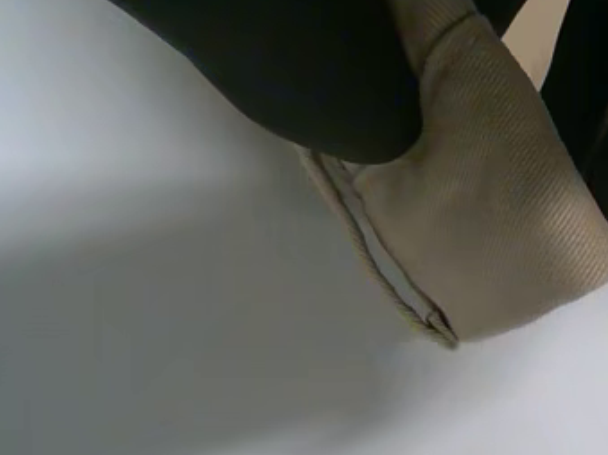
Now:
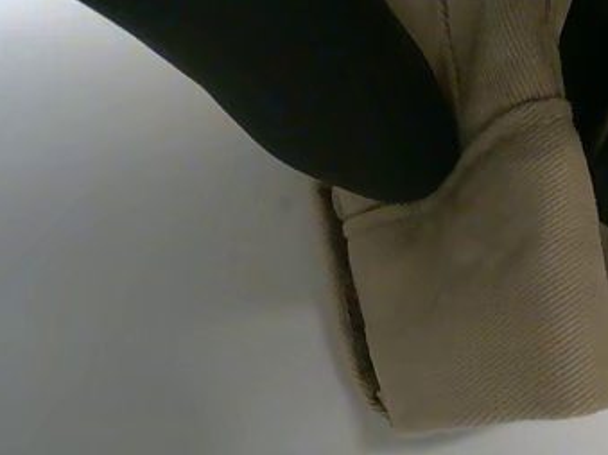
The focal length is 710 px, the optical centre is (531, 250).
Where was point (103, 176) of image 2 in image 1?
out of view
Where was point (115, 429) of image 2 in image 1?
out of view
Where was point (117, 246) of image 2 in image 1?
out of view
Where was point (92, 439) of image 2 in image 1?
out of view
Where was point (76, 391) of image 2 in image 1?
out of view
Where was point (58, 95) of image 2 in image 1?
out of view
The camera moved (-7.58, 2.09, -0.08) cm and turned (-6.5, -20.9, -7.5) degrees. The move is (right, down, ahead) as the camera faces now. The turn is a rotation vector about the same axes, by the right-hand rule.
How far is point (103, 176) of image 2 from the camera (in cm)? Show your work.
In image 1: out of view, so can't triangulate
Depth ≈ 12.5 cm
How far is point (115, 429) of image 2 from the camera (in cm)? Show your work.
In image 1: out of view, so can't triangulate
Depth ≈ 11.8 cm
